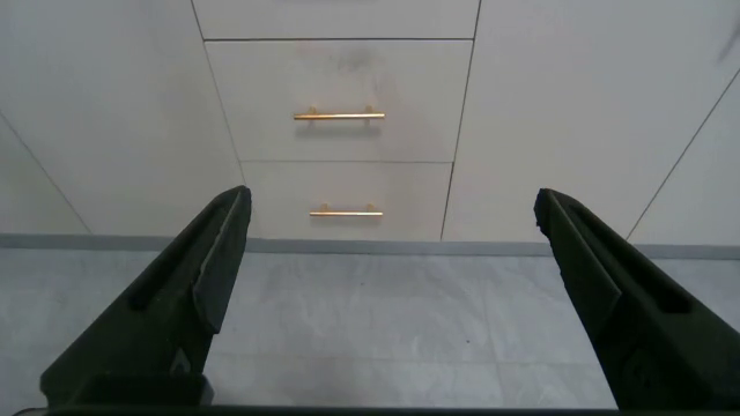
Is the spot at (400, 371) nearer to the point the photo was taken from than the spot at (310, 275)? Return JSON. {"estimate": true}
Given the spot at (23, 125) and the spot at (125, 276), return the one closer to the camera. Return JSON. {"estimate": "spot at (23, 125)"}
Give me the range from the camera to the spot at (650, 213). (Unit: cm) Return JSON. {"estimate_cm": 79.2}
